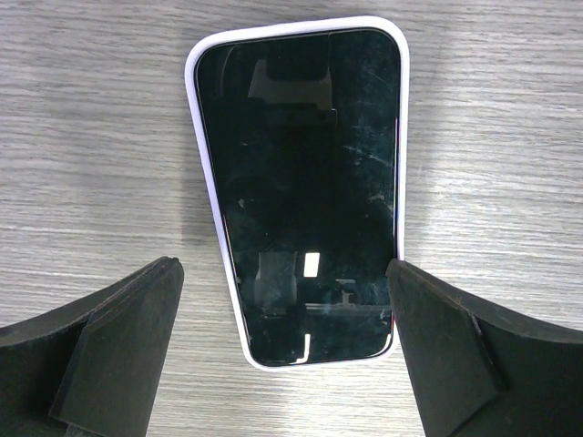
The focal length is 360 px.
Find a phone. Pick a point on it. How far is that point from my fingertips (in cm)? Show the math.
Where the fingertips would meet: at (284, 264), depth: about 14.9 cm
Phone: at (298, 104), depth: about 12.8 cm
Ahead = object depth - fingertip depth = 12.8 - 14.9 = -2.1 cm
Right of the fingertips: about 0.5 cm
Down from the fingertips: about -6.0 cm
Straight-line distance = sqrt(ahead^2 + right^2 + down^2) = sqrt((-2.1)^2 + 0.5^2 + (-6.0)^2) = 6.4 cm
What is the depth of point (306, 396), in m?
0.20
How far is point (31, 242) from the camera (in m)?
0.16
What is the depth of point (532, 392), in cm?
6.4
